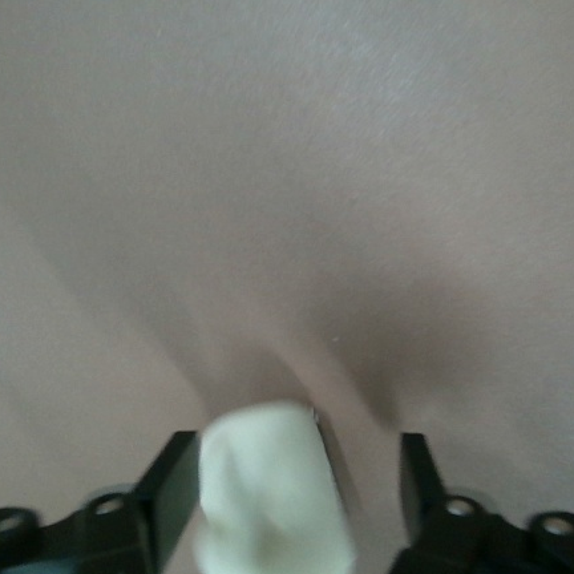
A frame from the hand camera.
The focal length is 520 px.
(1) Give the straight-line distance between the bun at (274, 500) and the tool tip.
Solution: 11 mm.
